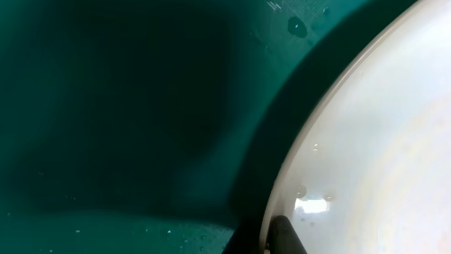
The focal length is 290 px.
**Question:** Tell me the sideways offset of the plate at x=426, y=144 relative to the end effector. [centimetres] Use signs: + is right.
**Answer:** 5.4

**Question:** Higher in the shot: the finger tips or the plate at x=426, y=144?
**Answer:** the plate at x=426, y=144

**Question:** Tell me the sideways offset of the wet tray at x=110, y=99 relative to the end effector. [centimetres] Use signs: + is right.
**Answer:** -4.2

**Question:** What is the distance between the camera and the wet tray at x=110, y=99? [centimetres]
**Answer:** 8.1

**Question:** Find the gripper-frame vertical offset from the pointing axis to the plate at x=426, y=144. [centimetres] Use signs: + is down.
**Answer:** -2.5

